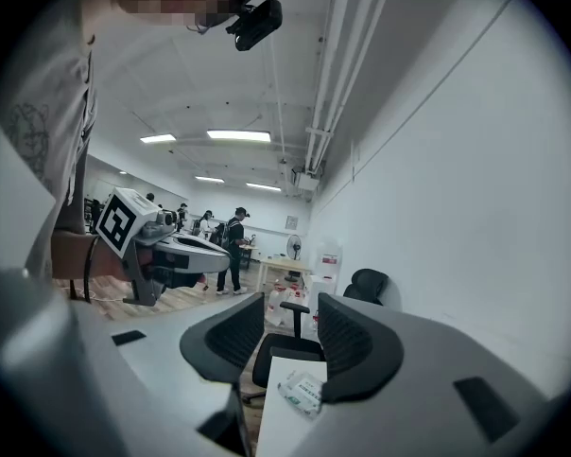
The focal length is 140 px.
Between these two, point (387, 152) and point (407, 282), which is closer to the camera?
point (407, 282)

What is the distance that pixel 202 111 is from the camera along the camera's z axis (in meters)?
2.390

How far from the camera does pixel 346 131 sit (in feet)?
6.382

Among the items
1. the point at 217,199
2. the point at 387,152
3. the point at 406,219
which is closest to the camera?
the point at 406,219

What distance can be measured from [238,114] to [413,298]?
3.698 metres

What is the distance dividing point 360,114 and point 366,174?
3.158 feet

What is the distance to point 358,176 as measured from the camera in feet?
4.633

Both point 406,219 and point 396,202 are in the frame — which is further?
point 396,202

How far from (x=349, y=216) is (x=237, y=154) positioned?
3698mm

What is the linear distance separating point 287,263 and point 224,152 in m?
3.615

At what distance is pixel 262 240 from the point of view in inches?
202.52

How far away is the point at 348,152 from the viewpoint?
1.833 m

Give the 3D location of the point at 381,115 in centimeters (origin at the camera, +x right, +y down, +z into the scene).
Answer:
(84.6, -100.5, 91.9)

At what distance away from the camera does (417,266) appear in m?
0.512

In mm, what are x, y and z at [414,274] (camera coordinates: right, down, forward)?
(610, 223, 519)

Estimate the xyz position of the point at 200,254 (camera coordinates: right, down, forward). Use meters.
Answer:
(-0.106, 0.032, 0.164)

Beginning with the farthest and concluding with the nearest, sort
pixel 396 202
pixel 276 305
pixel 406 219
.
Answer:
1. pixel 276 305
2. pixel 396 202
3. pixel 406 219

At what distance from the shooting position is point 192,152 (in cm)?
395.8

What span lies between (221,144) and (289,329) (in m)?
4.405

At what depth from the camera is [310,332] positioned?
1.315m

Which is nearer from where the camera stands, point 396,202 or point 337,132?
point 396,202

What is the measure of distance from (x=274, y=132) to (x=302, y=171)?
1099 millimetres

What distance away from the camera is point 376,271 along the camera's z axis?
828 millimetres
